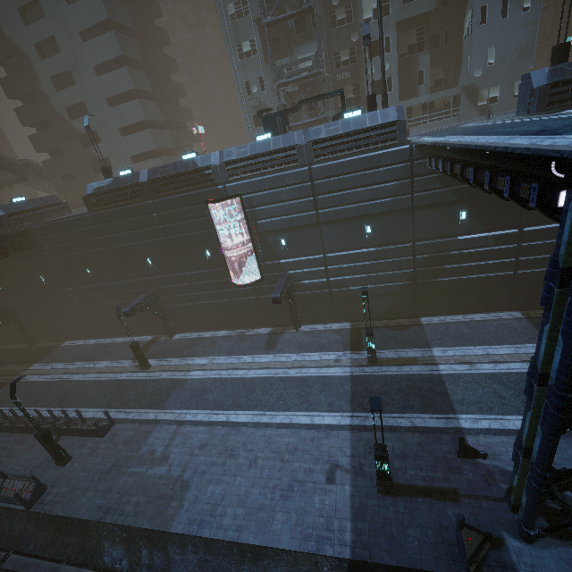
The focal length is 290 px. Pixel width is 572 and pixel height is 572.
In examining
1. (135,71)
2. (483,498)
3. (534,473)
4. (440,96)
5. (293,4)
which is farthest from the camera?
(135,71)

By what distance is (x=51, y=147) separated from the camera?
36062 mm

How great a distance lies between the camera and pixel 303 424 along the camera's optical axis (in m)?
15.3

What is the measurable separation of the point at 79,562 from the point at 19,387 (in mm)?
18536

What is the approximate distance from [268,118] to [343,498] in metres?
22.1

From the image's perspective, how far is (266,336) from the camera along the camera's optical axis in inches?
923

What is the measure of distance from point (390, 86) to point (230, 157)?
732 inches

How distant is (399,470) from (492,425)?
487cm

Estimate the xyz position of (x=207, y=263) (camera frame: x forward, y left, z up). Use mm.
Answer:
(22984, 6285, 1832)

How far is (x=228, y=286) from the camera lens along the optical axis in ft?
76.6

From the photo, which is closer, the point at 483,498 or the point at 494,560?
the point at 494,560

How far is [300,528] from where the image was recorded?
11102 mm

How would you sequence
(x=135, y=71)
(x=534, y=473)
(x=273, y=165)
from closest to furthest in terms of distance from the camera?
(x=534, y=473), (x=273, y=165), (x=135, y=71)

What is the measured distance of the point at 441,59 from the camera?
28.6m

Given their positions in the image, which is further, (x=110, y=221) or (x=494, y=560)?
(x=110, y=221)

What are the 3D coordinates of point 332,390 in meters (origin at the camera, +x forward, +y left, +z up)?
(16.94, -2.78, -6.17)

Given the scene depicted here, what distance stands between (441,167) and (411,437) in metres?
12.9

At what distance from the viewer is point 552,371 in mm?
6910

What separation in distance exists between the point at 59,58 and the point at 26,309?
27.4 metres

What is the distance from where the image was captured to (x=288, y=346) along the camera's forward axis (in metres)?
21.7

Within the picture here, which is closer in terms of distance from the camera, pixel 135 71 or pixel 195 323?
pixel 195 323

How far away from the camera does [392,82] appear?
26688 mm

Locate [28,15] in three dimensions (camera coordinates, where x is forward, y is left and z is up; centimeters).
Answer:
(3045, 2746, 2879)
